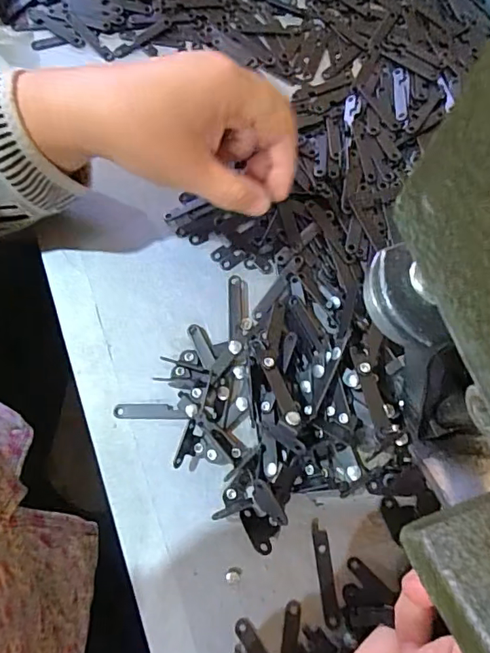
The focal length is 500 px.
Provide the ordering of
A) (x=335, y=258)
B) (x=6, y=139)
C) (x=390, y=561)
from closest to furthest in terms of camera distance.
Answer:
(x=6, y=139) → (x=390, y=561) → (x=335, y=258)

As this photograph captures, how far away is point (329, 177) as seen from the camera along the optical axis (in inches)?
13.49

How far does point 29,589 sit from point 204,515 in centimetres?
11.9

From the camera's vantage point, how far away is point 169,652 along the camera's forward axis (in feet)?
0.90

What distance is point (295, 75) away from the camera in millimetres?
388

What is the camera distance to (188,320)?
1.070 feet

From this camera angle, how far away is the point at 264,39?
0.39m

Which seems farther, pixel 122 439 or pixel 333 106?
pixel 333 106

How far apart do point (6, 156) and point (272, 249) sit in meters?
0.17

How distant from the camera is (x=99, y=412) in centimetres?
31.1

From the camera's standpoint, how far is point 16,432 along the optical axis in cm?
41.1

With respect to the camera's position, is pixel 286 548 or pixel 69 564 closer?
pixel 286 548

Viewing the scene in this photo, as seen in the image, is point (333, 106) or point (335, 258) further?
point (333, 106)

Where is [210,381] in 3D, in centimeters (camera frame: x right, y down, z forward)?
(-2.1, 3.4, 31.0)

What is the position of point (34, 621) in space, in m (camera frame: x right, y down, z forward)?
(-0.128, 0.179, 0.305)

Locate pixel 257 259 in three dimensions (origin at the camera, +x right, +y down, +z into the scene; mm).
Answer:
(8, -45, 339)

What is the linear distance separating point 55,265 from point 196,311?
10.2cm

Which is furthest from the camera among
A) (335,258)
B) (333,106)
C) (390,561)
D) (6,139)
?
(333,106)

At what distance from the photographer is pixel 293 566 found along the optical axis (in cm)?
28.7

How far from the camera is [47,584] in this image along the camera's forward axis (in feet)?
1.20

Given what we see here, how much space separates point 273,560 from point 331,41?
377mm

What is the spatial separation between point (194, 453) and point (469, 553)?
0.19m

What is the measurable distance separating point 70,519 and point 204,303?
0.733ft
